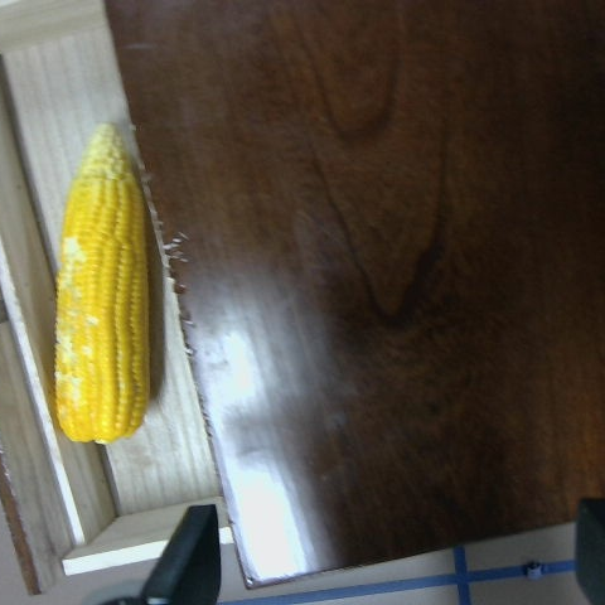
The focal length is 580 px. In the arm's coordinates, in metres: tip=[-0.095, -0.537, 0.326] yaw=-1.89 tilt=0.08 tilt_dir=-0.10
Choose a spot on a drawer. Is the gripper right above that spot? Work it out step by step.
Drawer: pixel (32, 81)
Spot straight below the gripper: (380, 415)
Offset right in the picture: about -0.215 m
Offset up in the picture: about 0.197 m
Picture right, in the arm's axes = (cos(yaw), sin(yaw)) = (cos(-1.89), sin(-1.89)) = (-0.314, -0.949)
Picture up, in the arm's axes = (-sin(yaw), cos(yaw)) = (0.949, -0.314)
Move = offset right * picture right + offset up * picture up = -0.215 * (-0.314, -0.949) + 0.197 * (0.949, -0.314) = (0.254, 0.142) m
New position = tip + move = (-0.095, -0.537) + (0.254, 0.142) = (0.159, -0.395) m
Distance to move = sqrt(0.254^2 + 0.142^2) = 0.291 m
Lined up (within 0.02 m)? 0.291 >= 0.02, so no
